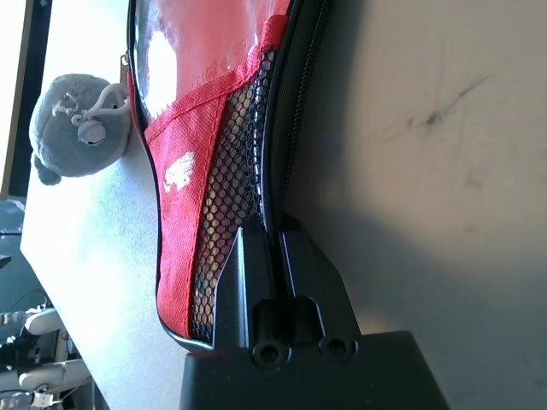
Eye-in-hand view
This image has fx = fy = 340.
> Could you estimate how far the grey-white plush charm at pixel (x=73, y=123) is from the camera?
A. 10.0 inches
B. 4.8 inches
A. 10.0 inches
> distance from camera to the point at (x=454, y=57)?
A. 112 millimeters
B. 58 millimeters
A. 112 millimeters
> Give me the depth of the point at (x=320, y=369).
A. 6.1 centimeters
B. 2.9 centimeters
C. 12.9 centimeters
A. 6.1 centimeters
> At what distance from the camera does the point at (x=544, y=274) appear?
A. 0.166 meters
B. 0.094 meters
B. 0.094 meters
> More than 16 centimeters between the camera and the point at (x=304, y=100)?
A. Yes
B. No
B. No
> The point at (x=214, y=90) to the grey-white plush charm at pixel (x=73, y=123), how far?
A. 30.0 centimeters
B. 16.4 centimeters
B. 16.4 centimeters
